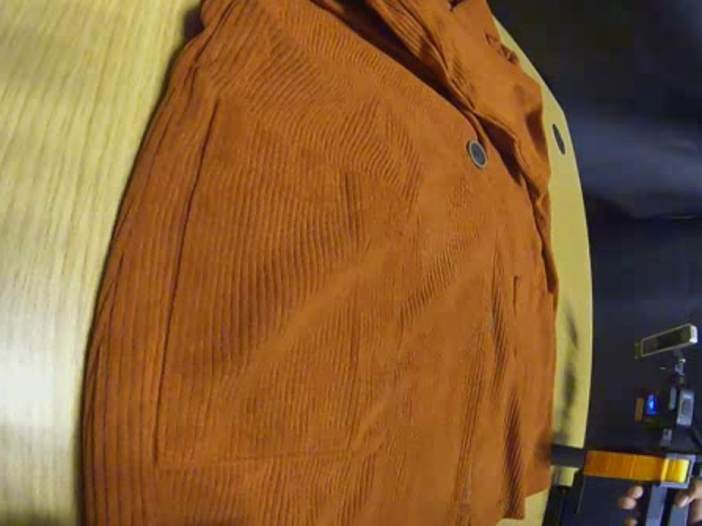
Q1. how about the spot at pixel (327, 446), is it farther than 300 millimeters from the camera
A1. No.

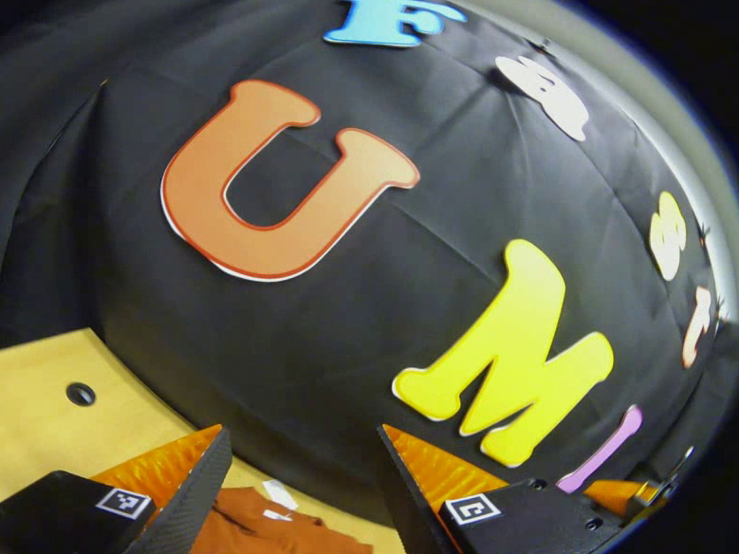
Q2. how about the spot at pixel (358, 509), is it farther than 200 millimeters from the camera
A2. Yes.

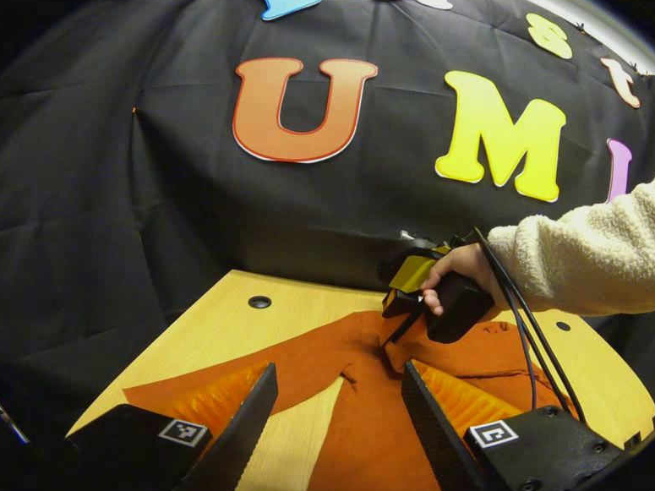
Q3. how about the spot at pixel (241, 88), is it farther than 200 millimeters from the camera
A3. Yes.

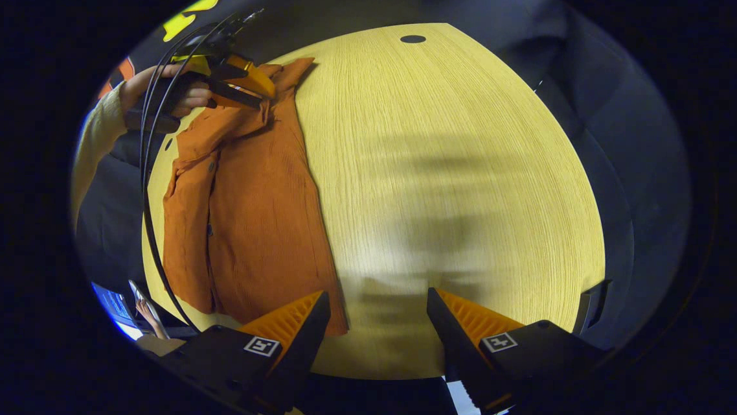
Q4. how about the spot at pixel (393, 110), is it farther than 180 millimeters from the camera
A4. Yes.

